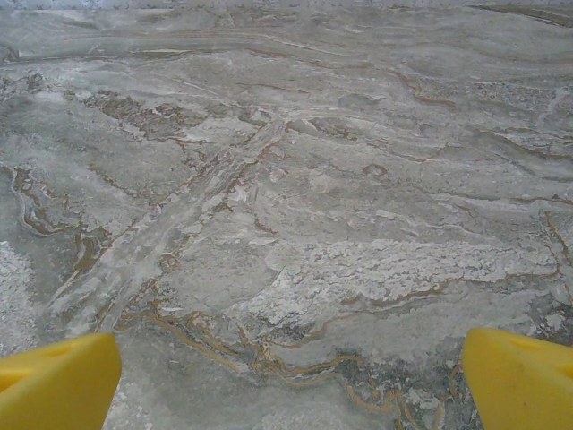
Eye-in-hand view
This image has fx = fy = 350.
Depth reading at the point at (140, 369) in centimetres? Depth: 15.5 cm.
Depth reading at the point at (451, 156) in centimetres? Depth: 22.6 cm.
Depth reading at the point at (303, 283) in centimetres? Depth: 17.6 cm.
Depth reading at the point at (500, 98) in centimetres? Depth: 26.1 cm.
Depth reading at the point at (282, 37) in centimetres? Depth: 35.2 cm.
